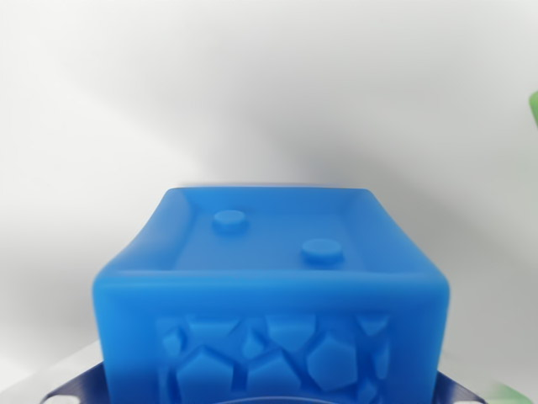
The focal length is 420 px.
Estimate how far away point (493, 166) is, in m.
0.116
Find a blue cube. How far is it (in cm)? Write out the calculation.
Pixel: (247, 292)
Edges: (94, 295), (448, 295)
Span in pixels = 448 - 94 = 354 px
Real span: about 5.6 cm
Distance = focal length * real span / span in pixels = 420 * 5.6 / 354 = 6.6 cm
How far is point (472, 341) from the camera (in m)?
0.131
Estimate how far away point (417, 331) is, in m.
0.071
